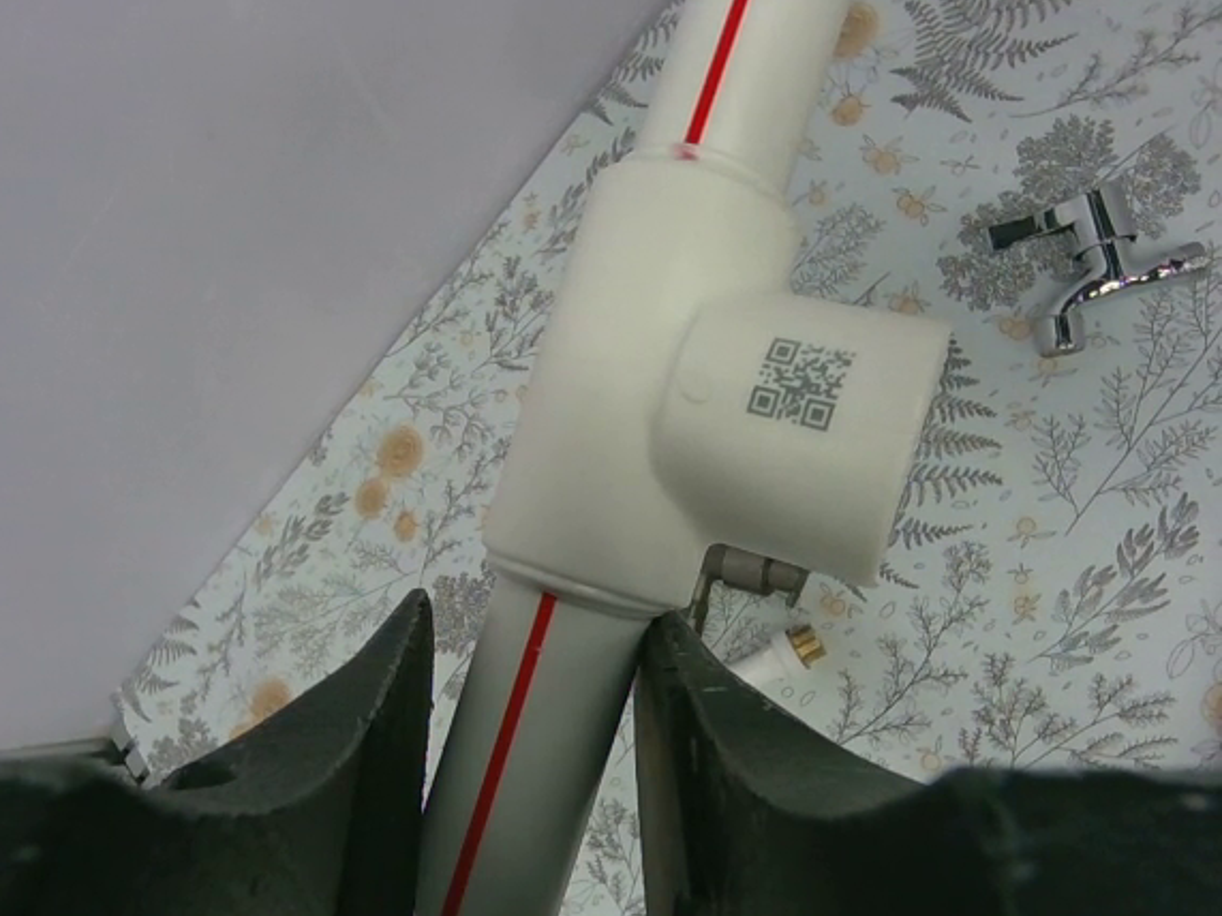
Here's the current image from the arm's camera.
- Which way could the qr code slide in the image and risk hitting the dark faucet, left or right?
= right
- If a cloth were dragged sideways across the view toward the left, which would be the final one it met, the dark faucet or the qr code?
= the qr code
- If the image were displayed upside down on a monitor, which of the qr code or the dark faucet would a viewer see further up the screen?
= the qr code
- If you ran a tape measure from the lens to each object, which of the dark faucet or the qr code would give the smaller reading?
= the qr code
